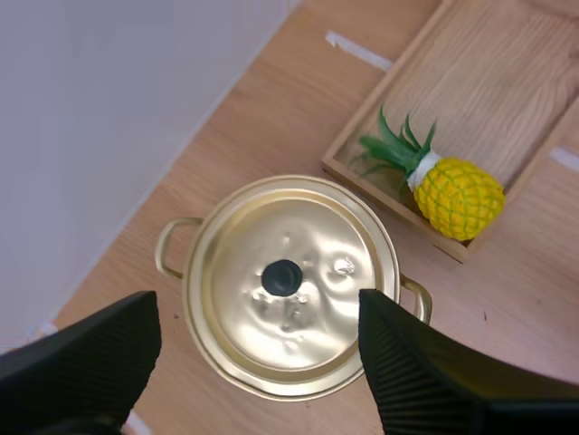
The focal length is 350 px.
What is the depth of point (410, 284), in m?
0.249
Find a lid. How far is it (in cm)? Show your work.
Pixel: (284, 256)
Edge pixels: (237, 384), (338, 187)
Size in pixels = sqrt((338 - 237)^2 + (384 - 187)^2) = 221 px
Physical size ≈ 16.9 cm
Depth = focal length * physical size / size in pixels = 350 * 16.9 / 221 = 26.8 cm
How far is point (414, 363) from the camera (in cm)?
7.0
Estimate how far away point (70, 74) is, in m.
0.252
